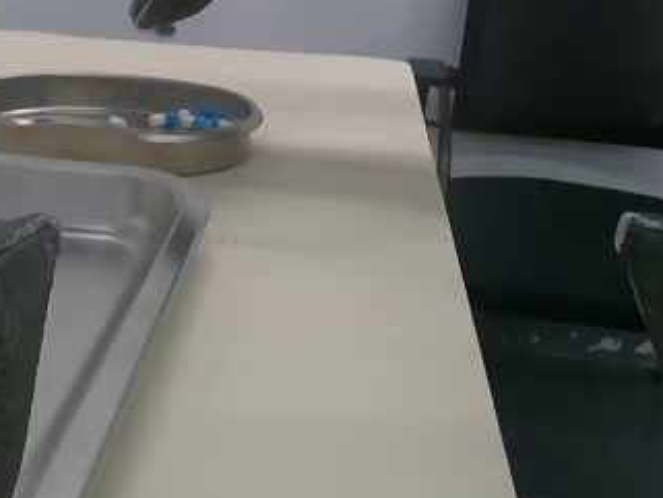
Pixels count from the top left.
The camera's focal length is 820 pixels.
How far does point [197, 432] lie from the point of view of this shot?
22.8 centimetres.

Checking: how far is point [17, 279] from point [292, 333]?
My estimate is 20.1 centimetres.

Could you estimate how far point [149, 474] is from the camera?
Roughly 21.1 centimetres.

